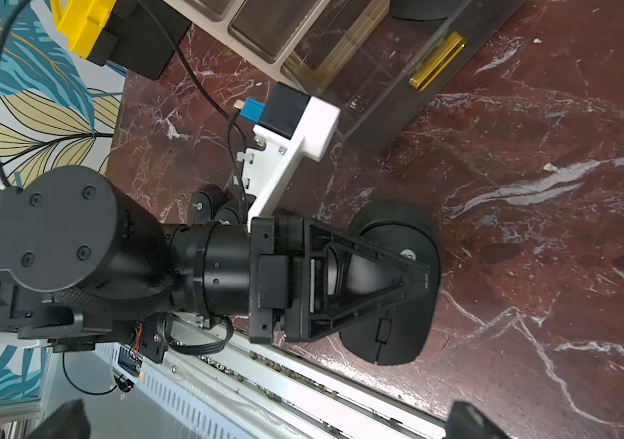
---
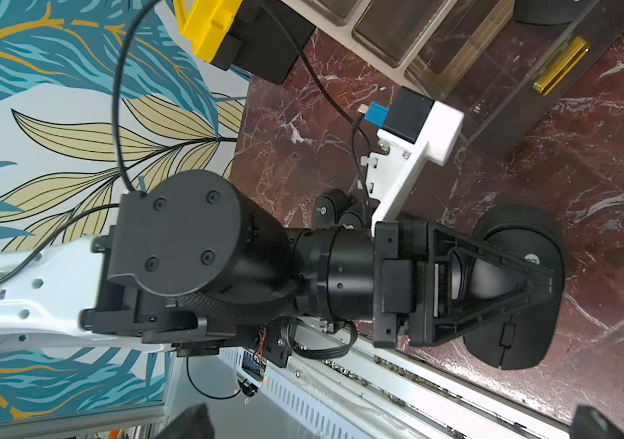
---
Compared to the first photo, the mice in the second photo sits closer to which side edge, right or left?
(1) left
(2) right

(2) right

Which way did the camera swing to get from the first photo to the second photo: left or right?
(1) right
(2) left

(2) left

